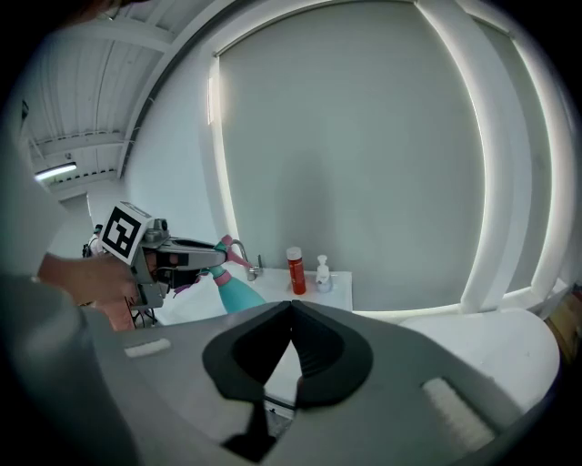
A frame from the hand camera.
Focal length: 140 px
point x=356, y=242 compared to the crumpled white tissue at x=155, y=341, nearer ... Not in the image
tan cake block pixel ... Not in frame
point x=298, y=221 camera depth ... 75 cm
